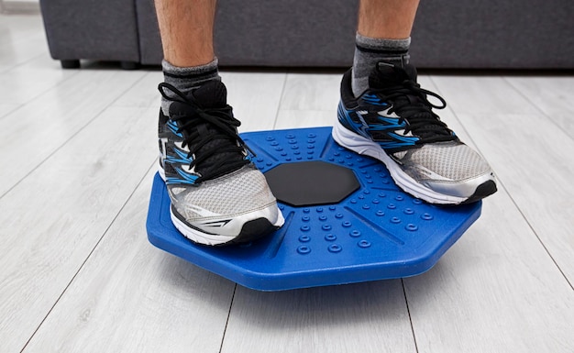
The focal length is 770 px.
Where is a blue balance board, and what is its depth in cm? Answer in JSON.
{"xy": [323, 221], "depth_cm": 89.4}
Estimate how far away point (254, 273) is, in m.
0.804
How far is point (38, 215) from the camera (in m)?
1.032
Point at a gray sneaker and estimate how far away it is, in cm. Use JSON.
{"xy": [212, 170], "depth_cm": 88.3}
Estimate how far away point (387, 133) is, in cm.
99.4
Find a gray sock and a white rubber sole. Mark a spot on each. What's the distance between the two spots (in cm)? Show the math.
Gray sock: at (374, 56), depth ≈ 103.8 cm
White rubber sole: at (394, 168), depth ≈ 98.4 cm
Offset across the image ≈ 15.4 cm
Depth offset = 103.8 − 98.4 = 5.4 cm
Straight-line distance = √(offset across the image² + depth offset²) = √(15.4² + 5.4²) = 16.3 cm
